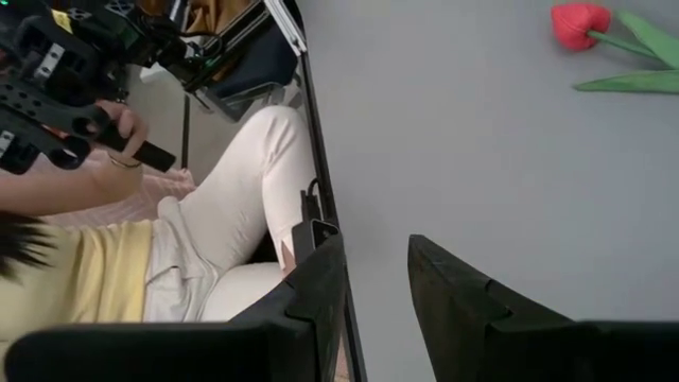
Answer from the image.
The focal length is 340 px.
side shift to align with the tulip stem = Right: 19.4 centimeters
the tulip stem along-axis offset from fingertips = 19.4 centimeters
